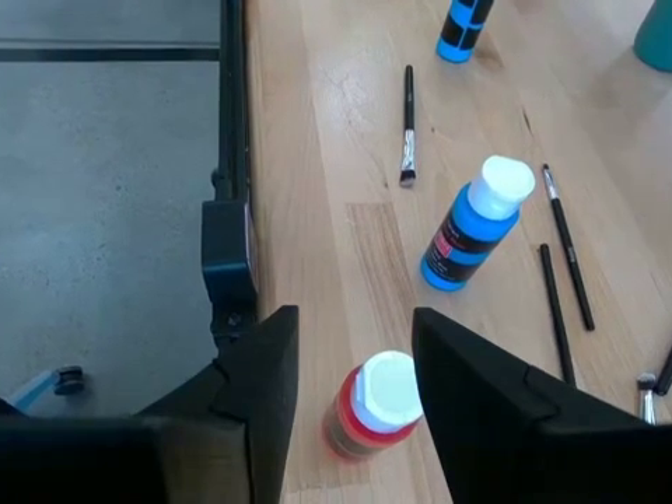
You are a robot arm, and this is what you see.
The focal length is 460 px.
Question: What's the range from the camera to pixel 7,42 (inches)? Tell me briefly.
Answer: It's roughly 61.9 inches from the lens.

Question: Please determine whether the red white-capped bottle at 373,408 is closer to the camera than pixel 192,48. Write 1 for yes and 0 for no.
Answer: 1

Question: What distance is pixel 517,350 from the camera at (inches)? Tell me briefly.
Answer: The camera is 11.3 inches from pixel 517,350.

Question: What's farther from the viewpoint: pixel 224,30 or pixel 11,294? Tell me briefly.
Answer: Pixel 11,294 sits farther back.

